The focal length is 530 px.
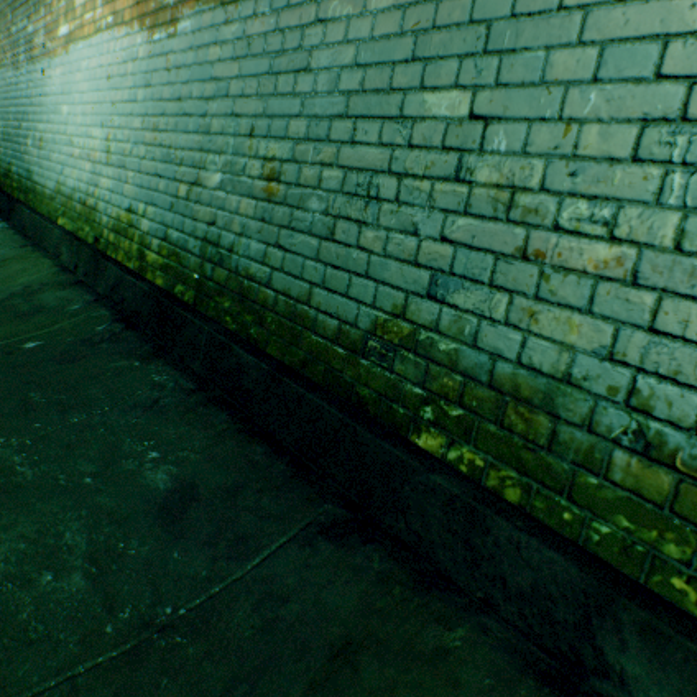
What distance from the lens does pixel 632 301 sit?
1.15 m

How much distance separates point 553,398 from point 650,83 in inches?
30.8

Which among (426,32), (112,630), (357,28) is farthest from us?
(357,28)

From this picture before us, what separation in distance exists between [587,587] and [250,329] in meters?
1.82

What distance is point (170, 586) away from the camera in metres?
1.56

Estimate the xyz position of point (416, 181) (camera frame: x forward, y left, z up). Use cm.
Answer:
(170, -23, 55)

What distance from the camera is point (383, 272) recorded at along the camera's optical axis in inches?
71.7

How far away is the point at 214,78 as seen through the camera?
288cm

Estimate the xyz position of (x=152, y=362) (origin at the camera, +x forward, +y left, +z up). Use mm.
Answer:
(2782, 954, -63)

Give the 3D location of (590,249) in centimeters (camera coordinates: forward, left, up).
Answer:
(123, -60, 25)

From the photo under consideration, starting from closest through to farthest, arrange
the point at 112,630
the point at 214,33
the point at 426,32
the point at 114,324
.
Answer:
1. the point at 112,630
2. the point at 426,32
3. the point at 214,33
4. the point at 114,324

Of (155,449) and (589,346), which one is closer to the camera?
(589,346)

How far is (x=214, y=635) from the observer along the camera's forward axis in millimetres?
1402

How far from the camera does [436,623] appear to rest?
1.28 metres

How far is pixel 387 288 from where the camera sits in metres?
1.81

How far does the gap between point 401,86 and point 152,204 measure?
2.28 metres

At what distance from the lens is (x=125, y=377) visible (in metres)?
2.71

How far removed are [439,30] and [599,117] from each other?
69 cm

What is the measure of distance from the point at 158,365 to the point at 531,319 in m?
1.98

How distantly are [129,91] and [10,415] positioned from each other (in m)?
2.56

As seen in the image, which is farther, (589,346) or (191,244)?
(191,244)

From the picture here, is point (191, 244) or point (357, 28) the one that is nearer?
point (357, 28)

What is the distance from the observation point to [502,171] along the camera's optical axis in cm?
144
